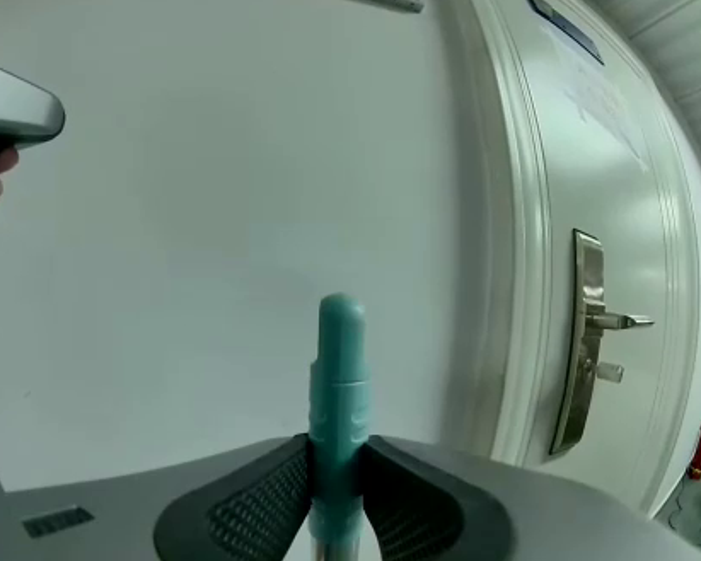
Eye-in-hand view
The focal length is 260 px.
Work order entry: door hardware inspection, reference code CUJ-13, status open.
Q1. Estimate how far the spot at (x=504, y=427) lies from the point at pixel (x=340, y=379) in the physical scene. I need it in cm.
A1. roughly 25.3 cm

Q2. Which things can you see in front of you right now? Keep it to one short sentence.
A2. I can see a teal pen-like object in dark gripper fingers, a pale wall, a white door with a metal handle, and part of a grey device with a fingertip by it.

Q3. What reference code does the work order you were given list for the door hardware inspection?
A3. The reference code is CUJ-13.

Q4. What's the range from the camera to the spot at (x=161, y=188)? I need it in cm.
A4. It's roughly 19.5 cm from the lens.

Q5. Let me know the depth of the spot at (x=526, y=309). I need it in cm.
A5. About 25.5 cm from the camera.

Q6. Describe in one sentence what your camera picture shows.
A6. The picture is a wide-angle view of a gripper holding an upright object before a plain pale wall, with a closed-looking door off to the right.

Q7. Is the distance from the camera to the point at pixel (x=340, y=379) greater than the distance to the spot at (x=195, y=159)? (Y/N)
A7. N

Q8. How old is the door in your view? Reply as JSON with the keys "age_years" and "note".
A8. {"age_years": null, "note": "The door's age can't be told from the photo."}

